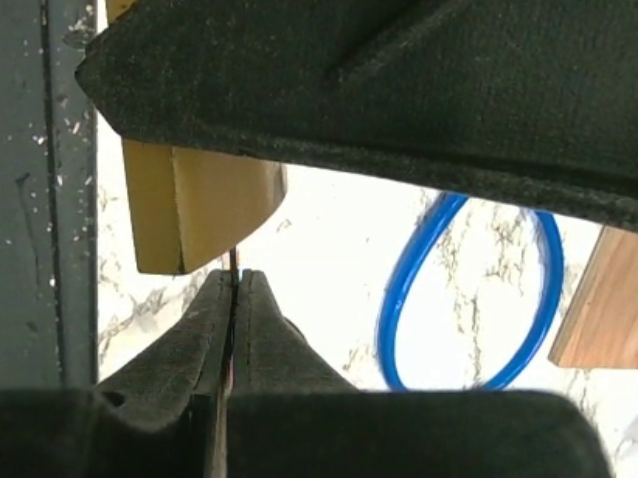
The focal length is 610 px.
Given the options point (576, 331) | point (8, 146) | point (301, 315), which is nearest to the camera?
point (8, 146)

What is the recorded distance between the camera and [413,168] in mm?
73

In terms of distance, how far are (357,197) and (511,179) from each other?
0.36 m

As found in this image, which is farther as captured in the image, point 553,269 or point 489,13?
point 553,269

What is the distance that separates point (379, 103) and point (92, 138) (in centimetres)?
30.4

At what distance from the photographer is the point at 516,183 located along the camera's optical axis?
0.227 feet

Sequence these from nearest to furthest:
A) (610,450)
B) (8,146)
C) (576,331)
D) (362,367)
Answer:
(8,146) → (362,367) → (576,331) → (610,450)

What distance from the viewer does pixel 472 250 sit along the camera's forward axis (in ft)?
1.64

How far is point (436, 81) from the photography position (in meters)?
0.07

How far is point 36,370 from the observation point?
0.38m

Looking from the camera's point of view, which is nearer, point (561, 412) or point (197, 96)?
point (561, 412)

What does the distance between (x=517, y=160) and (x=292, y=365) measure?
0.04 metres

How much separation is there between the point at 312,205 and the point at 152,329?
0.445ft

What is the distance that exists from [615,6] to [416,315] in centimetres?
44.7

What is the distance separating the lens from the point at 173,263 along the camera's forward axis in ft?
0.31

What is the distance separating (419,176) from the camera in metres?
0.07

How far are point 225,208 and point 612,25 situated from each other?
0.208 feet

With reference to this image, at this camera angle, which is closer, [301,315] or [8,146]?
[8,146]

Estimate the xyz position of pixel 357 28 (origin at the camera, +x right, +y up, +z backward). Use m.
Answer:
(0.004, 0.025, -0.070)

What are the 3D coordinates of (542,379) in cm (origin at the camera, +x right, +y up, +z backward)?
(21.0, -13.2, -60.3)

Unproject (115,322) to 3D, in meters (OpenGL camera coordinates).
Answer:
(-0.131, -0.054, -0.387)

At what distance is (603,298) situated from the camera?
576 millimetres

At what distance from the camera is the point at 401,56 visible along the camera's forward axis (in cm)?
7.0
